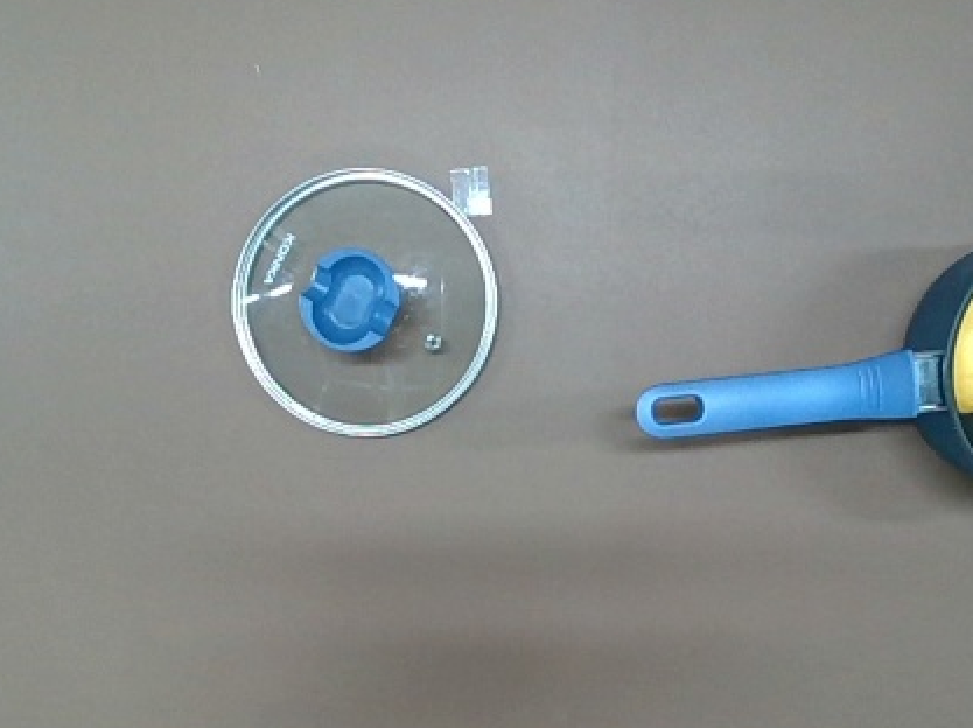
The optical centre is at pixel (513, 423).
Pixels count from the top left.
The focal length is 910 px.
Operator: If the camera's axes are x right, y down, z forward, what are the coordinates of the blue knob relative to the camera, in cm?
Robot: (-9.8, -6.9, 53.7)
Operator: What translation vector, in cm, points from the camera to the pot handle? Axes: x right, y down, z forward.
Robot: (20.6, -1.9, 49.7)
